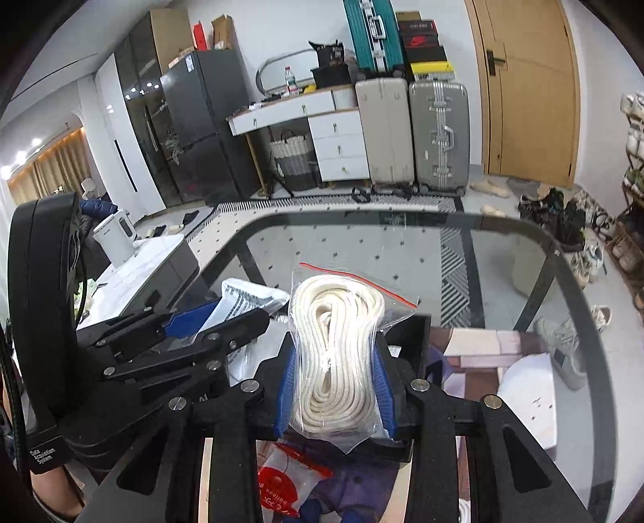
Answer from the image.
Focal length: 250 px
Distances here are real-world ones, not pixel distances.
the spot at (x=388, y=245) / the spot at (x=470, y=427) distance: 0.42 m
the spot at (x=203, y=218) / the spot at (x=228, y=137) distance: 0.73 m
Euclidean distance the spot at (x=213, y=118) to the spot at (x=276, y=408): 2.03 m
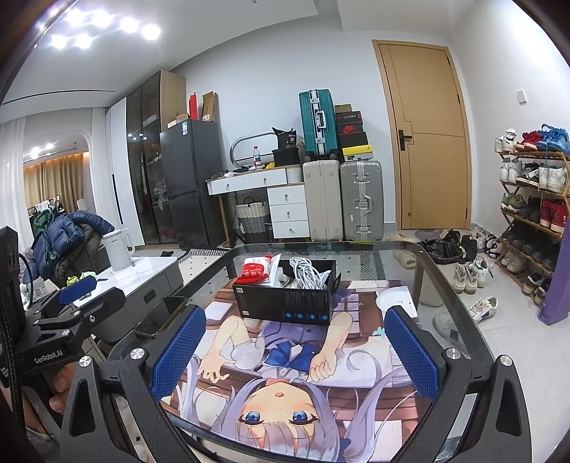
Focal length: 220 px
the spot at (x=259, y=93) / the spot at (x=394, y=111) distance: 1.46 m
the spot at (x=318, y=192) / the spot at (x=227, y=341) distance: 1.59 m
Euclidean distance the spot at (x=458, y=290) to the spot at (x=451, y=291): 0.84 m
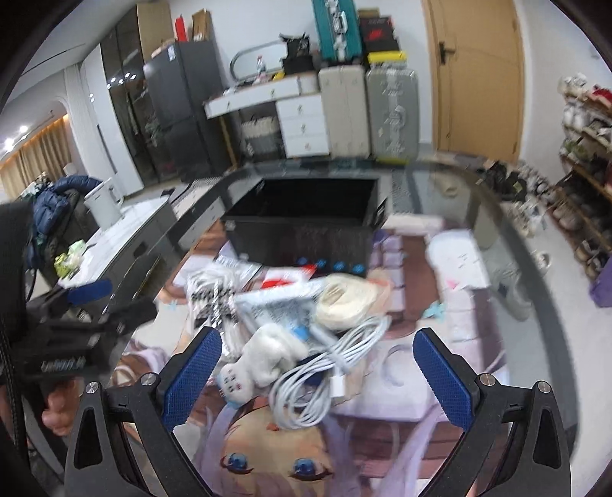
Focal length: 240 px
the spot at (x=143, y=305) / the spot at (x=436, y=410) distance: 0.24 m
the spot at (x=196, y=181) / the spot at (x=207, y=436) distance: 2.34 m
Euclidean distance the spot at (x=170, y=181) to the spot at (x=254, y=192): 2.53 m
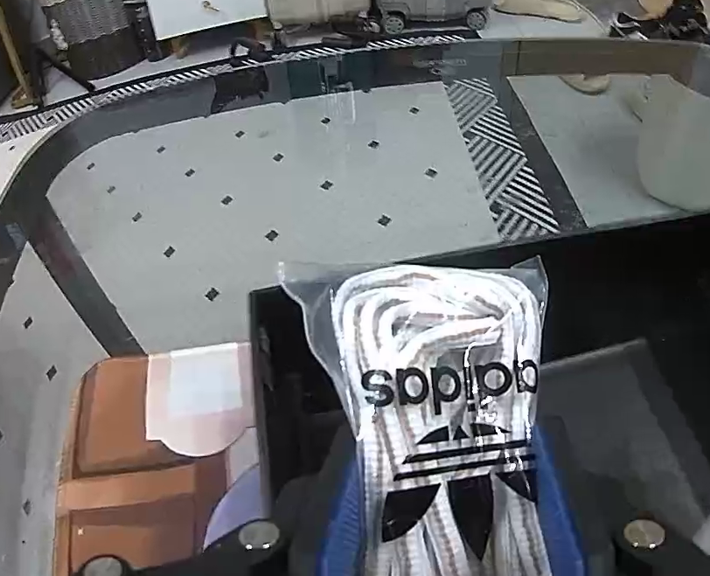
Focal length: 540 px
the spot at (x=139, y=456) / the spot at (x=254, y=436) distance: 0.05 m
the spot at (x=436, y=454) / the spot at (x=639, y=359) distance: 0.11 m
Euclidean distance the spot at (x=193, y=489) to the spot at (x=497, y=336): 0.14 m
